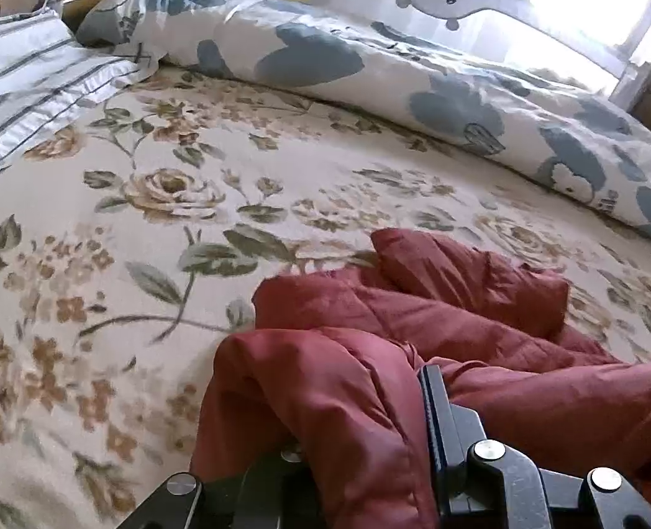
What distance separates the surface at column 476, row 444 from the camera? [inches]
Answer:
About 3.0 in
Is the wide bed seen at column 136, row 203 nearer the camera than the surface at column 81, row 323, or is it the reverse?
Answer:
The surface at column 81, row 323
Could you estimate how far the surface at column 89, row 465 is from the camera? [inches]
Answer:
About 9.6 in
Can you tell how far the surface at column 507, row 277 is from the camera? [inches]
Answer:
About 17.6 in
